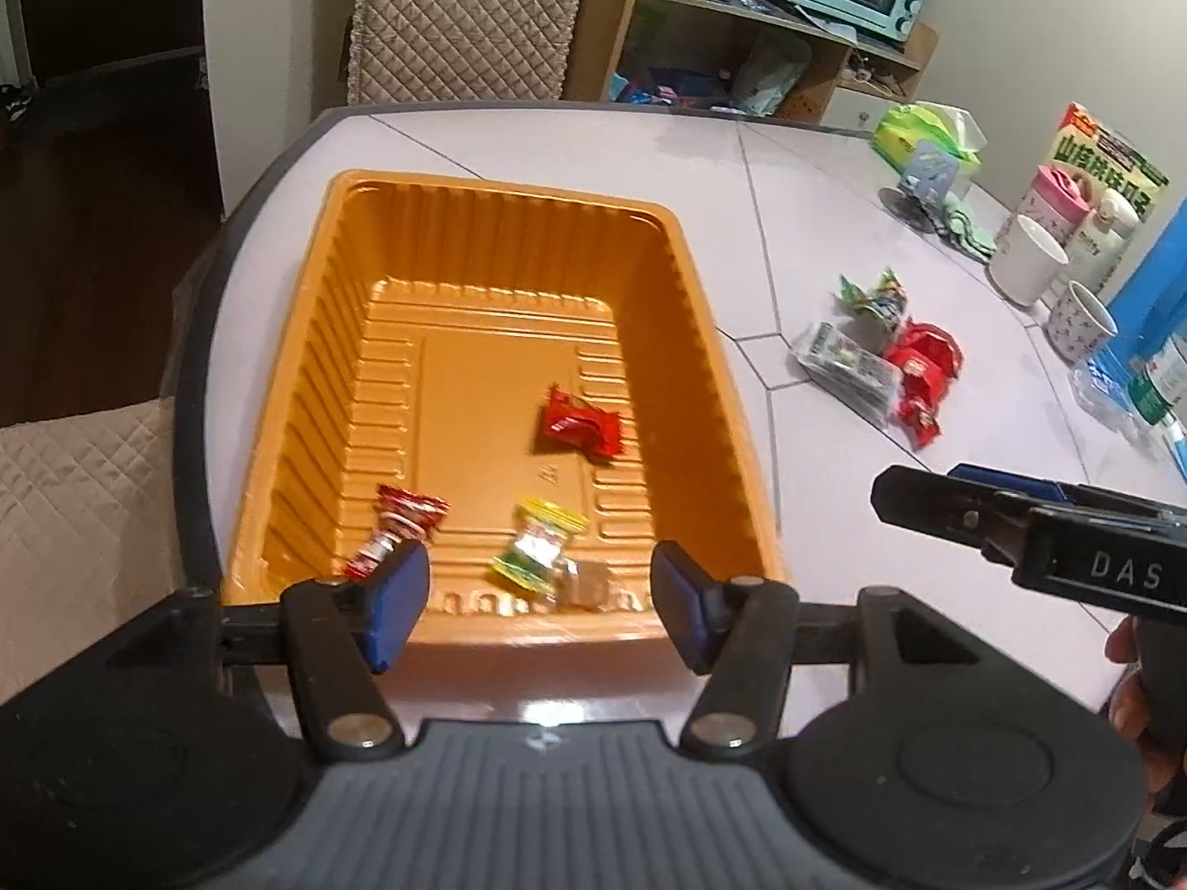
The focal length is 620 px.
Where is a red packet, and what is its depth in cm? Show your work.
Position in the image: (578, 431)
Edge pixels: (545, 407), (620, 441)
Size in the image = √((620 - 545)² + (441 - 407)²) = 82 px
Physical size ≈ 4.6 cm
Distance = focal length · physical size / size in the image = 620 · 4.6 / 82 = 34.8 cm
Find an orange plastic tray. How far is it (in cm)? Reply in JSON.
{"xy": [501, 194], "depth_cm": 36.2}
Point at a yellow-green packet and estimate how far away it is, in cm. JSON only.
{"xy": [537, 549], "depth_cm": 28.0}
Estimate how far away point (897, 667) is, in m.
0.066
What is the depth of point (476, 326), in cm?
37.8
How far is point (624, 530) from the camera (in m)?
0.309
